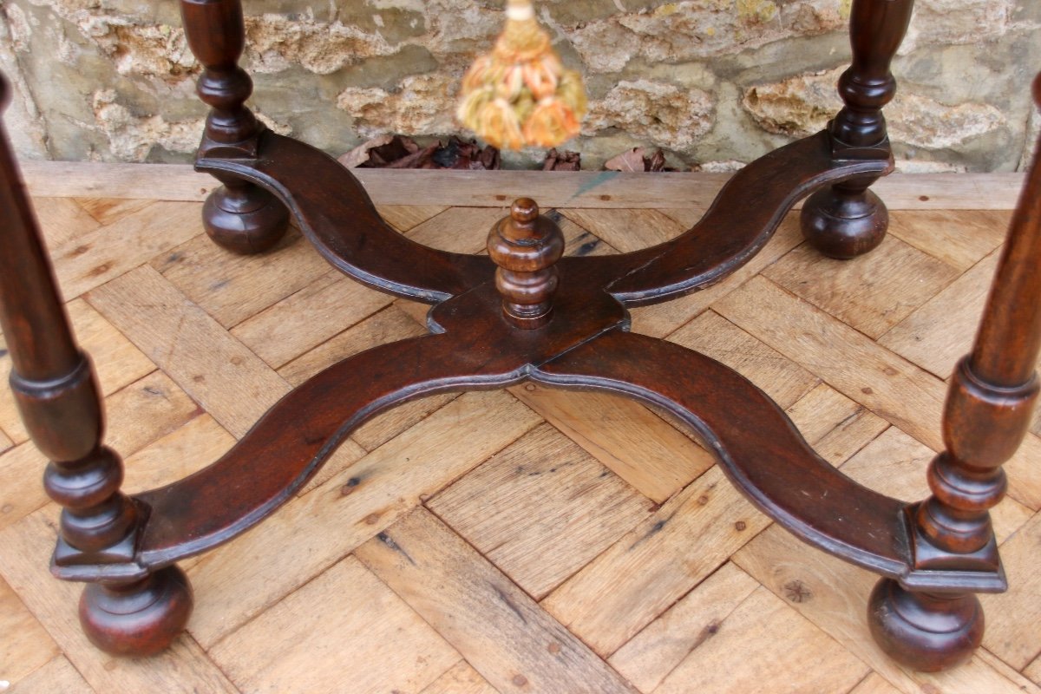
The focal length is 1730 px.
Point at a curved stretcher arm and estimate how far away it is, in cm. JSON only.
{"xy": [297, 444], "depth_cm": 144.1}
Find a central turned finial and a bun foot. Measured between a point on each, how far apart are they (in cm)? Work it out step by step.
Central turned finial: pixel (526, 264), depth ≈ 145.9 cm
Bun foot: pixel (136, 613), depth ≈ 140.5 cm
Gap across the image ≈ 42.6 cm
Depth gap = 145.9 - 140.5 = 5.4 cm
Distance = √(gap across the image² + depth gap²) = √(42.6² + 5.4²) = 42.9 cm
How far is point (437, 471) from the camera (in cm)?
159.9
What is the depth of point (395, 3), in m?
1.87
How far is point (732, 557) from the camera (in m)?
1.52
